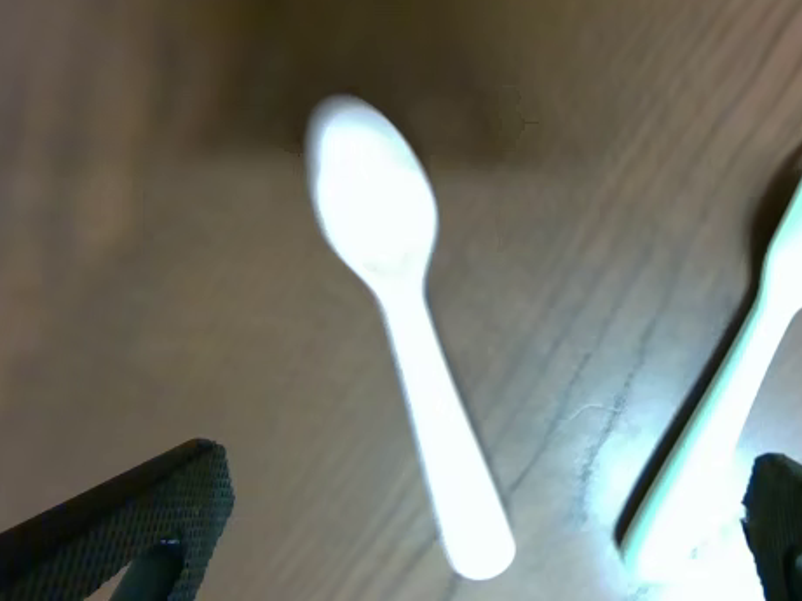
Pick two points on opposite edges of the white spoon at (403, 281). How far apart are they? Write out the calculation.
Real size ≈ 16.3 cm
Edge pixels: (333, 98), (510, 559)
Size in pixels = √((510 − 333)² + (559 − 98)²) = 494 px
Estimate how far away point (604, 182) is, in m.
0.172
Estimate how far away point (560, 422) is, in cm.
18.8
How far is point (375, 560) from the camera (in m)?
0.199
